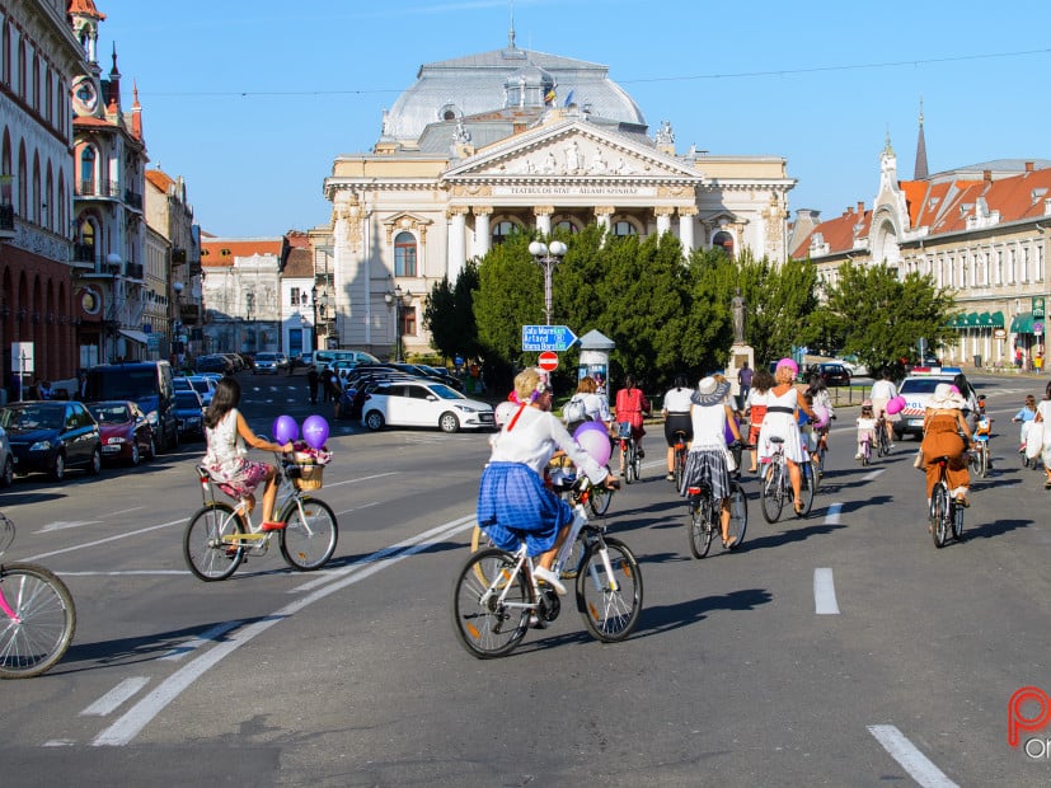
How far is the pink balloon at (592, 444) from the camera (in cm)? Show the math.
Edges: (577, 427), (610, 459)
True size ≈ 35.0 cm
Apparent size = √((610 - 577)² + (459 - 427)²) = 46 px
Focal length ≈ 1440 px
Distance = focal length × true size / apparent size = 1440 × 35.0 / 46 = 1095.7 cm
